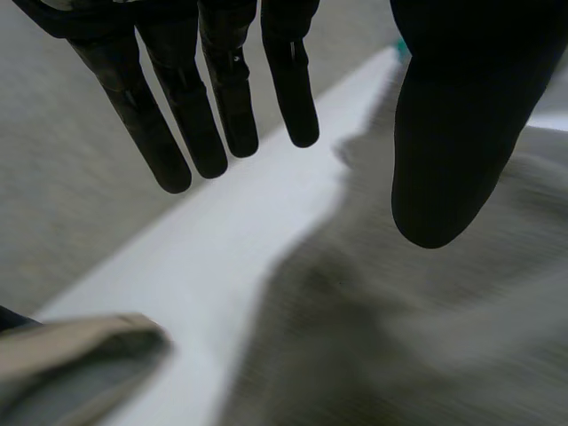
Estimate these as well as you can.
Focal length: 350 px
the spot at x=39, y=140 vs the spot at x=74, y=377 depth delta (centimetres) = 29.3
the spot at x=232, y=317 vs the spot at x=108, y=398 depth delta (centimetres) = 5.3
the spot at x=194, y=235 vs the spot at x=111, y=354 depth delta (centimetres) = 22.3
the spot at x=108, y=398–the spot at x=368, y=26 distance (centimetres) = 94.5
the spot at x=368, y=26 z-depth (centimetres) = 88.2
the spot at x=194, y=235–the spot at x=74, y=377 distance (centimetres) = 26.7
